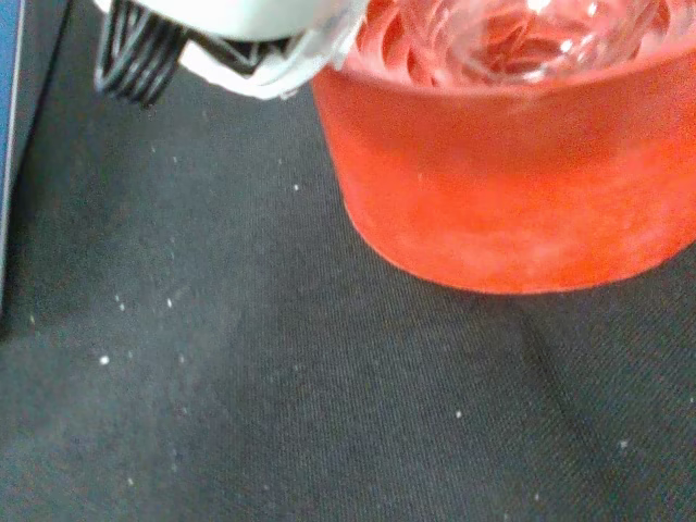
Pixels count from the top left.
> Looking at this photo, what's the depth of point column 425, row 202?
5.2 inches
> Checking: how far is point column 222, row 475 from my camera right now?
5.0 inches
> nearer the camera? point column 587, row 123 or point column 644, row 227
point column 587, row 123
